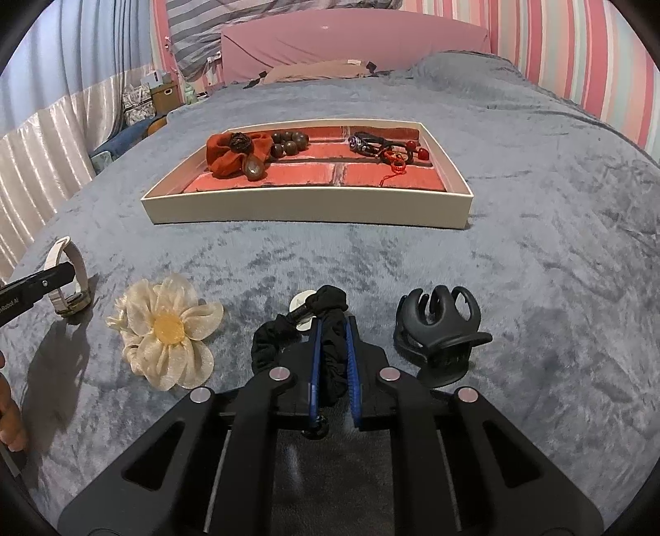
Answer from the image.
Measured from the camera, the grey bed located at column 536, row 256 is 17 cm away.
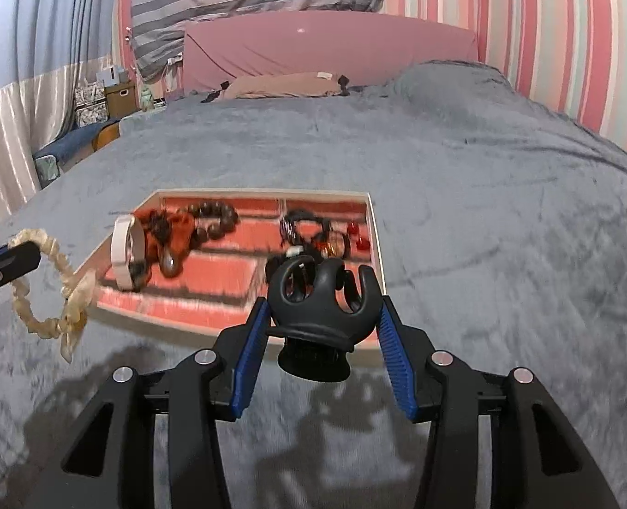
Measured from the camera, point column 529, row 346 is 20 cm away.
